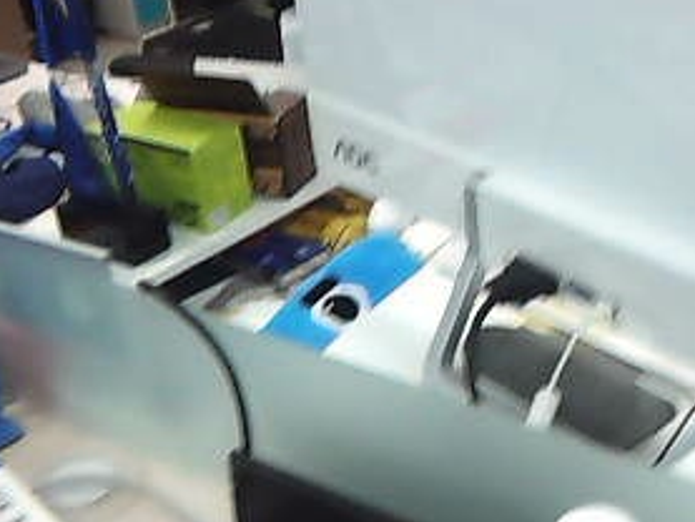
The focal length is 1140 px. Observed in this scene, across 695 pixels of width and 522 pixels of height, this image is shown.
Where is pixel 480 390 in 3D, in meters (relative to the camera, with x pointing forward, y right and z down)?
(0.765, 0.090, 0.088)

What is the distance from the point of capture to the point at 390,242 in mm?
1078

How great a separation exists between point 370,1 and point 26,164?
47.3 cm

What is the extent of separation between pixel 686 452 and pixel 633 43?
11.34 inches

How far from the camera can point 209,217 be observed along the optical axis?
1.075m

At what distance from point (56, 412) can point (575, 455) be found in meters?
0.516

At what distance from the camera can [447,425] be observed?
2.220ft

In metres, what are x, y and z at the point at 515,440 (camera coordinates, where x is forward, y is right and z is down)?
(0.646, 0.096, 0.103)

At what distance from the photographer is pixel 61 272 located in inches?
34.55

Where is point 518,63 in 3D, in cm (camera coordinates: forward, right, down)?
(75.9, 11.4, -13.2)

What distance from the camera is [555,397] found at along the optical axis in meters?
0.739

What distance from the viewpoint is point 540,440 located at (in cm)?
63.4

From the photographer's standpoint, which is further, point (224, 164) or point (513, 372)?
point (224, 164)

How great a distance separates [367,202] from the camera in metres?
1.187

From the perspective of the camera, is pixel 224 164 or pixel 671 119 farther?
pixel 224 164

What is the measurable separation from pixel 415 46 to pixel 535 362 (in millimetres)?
252

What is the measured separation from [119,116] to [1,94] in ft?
2.233

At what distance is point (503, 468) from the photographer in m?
0.664

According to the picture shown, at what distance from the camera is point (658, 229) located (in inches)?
27.97

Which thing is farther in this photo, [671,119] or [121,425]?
[121,425]

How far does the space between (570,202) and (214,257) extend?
433mm
